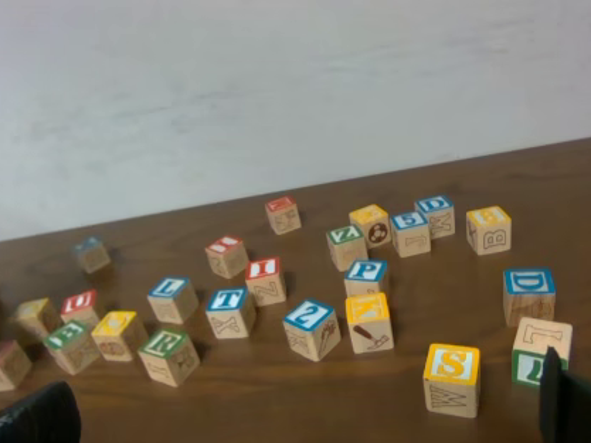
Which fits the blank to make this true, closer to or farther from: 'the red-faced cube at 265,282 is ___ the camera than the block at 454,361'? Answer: farther from
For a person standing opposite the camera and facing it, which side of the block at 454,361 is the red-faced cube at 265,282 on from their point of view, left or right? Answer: right
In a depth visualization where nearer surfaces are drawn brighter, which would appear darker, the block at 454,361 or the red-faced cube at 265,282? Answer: the red-faced cube
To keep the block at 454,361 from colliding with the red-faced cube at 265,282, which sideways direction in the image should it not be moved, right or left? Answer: left
